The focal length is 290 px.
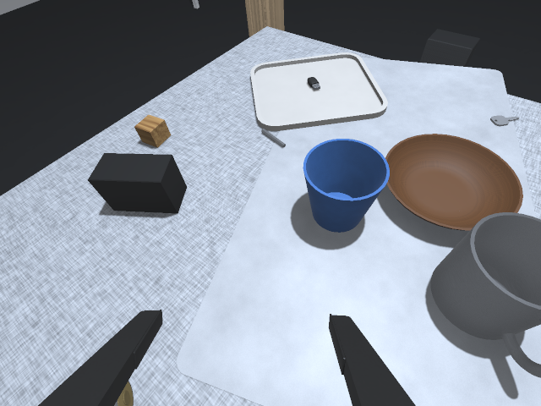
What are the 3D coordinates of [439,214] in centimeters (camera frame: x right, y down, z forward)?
(20.8, 1.4, 36.2)

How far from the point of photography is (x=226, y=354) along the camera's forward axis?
0.945 ft

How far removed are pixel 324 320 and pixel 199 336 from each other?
12.9 centimetres

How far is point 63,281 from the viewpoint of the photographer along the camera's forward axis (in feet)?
1.14

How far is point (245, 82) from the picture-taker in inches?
22.61

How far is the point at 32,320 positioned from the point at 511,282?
516 millimetres

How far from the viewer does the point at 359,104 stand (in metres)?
0.50

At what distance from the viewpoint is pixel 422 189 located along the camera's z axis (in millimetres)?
387

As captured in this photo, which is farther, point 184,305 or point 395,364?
point 184,305

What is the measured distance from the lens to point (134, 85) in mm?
2165

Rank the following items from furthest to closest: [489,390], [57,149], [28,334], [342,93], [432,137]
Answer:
1. [57,149]
2. [342,93]
3. [432,137]
4. [28,334]
5. [489,390]

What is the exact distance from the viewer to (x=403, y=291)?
313mm

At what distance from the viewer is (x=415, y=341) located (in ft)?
0.93

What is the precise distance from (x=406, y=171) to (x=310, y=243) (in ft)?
0.57

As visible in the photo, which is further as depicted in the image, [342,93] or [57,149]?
[57,149]

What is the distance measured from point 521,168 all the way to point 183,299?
0.47 m

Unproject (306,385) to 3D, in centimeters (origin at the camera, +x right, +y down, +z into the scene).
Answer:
(3.3, 16.7, 26.9)
